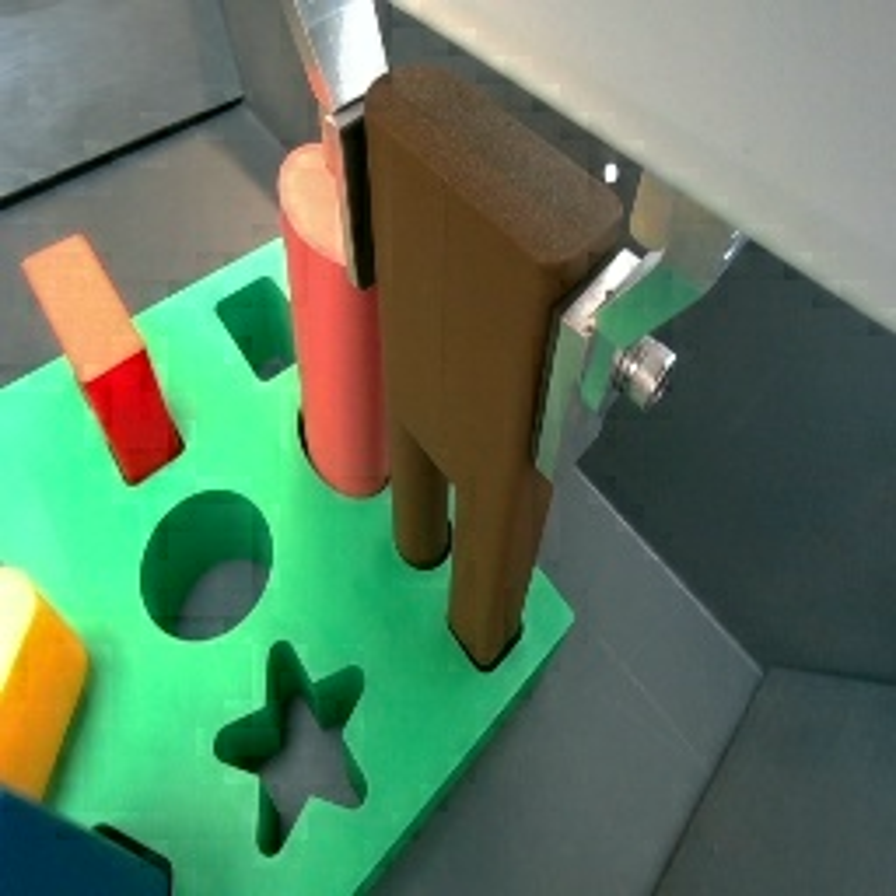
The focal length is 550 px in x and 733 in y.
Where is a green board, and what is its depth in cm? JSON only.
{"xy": [166, 722], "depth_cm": 19.4}
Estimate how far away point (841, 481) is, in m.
0.23
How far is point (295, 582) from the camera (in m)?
0.22
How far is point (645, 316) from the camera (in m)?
0.10
